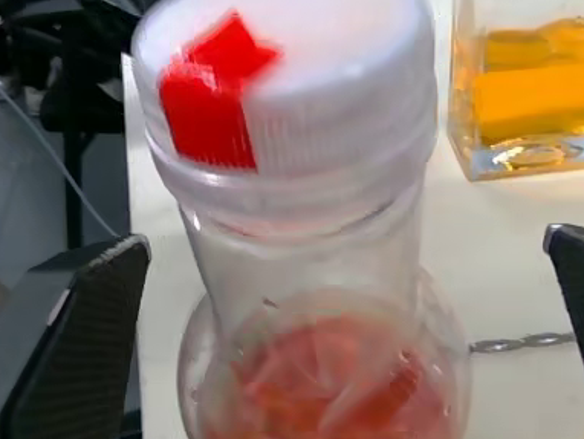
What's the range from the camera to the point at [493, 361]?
about 25.1 centimeters

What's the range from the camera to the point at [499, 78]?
about 30.7 centimeters

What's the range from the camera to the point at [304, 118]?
about 6.2 centimeters

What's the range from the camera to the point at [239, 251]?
about 8.4 centimeters

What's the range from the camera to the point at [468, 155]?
about 34.0 centimeters

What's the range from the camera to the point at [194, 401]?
about 12.2 centimeters

